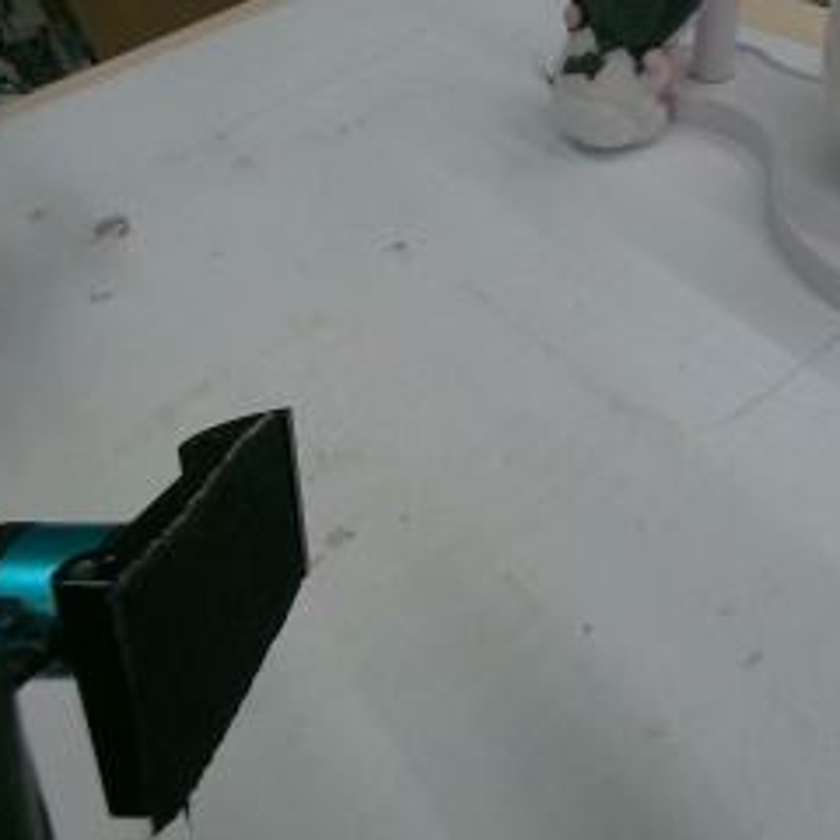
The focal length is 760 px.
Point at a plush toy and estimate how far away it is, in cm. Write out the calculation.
Pixel: (614, 68)
Edge pixels: (558, 73), (673, 73)
Size in the image = 673 − 558 = 115 px
Actual size ≈ 5.1 cm
Depth = focal length × actual size / size in the image = 760 × 5.1 / 115 = 33.7 cm
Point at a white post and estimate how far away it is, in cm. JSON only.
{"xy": [712, 68], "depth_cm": 35.7}
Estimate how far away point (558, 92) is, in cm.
34.0
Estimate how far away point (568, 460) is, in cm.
24.2
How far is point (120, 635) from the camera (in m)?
0.06
